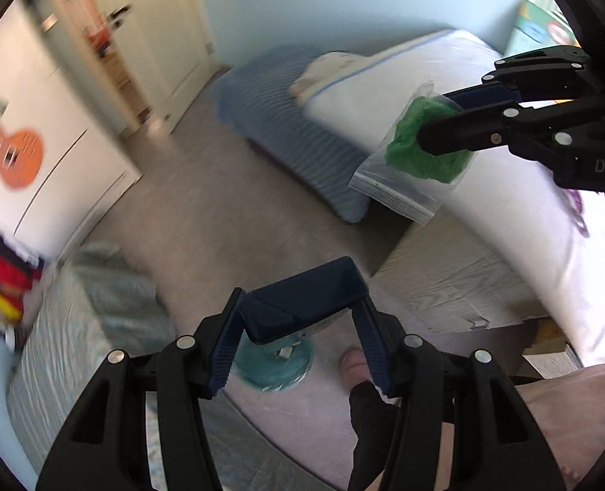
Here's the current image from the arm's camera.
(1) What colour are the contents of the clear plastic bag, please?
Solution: Green.
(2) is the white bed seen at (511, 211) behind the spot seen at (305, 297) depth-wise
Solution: Yes
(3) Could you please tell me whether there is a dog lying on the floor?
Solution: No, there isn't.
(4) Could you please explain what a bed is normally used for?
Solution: A bed is normally used for sleeping or resting.
